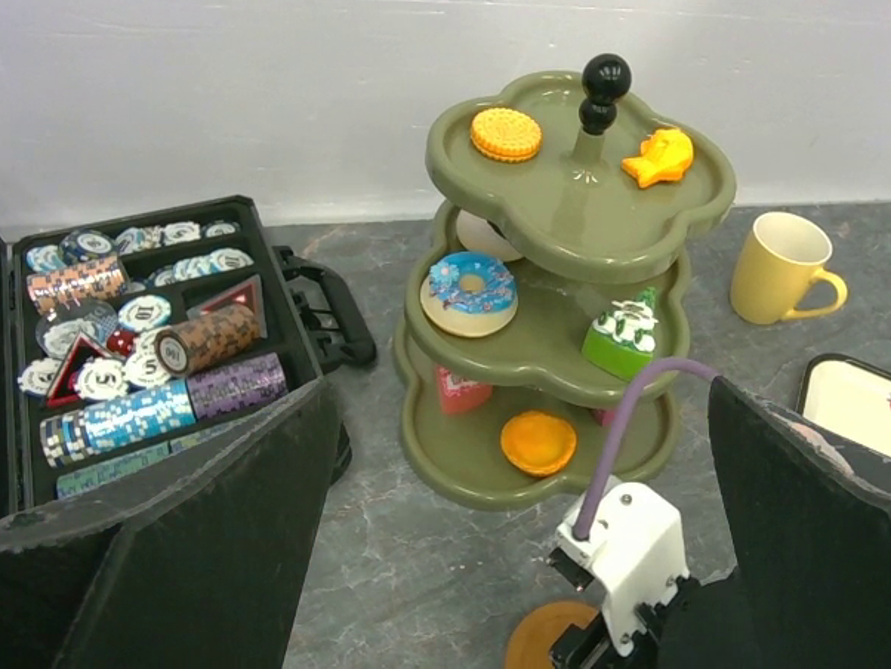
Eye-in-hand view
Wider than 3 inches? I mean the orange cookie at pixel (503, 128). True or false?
False
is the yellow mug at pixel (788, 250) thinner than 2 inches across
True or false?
False
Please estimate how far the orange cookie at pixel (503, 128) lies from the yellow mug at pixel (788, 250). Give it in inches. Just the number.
15.1
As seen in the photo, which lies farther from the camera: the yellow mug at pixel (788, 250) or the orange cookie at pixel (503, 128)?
yellow mug
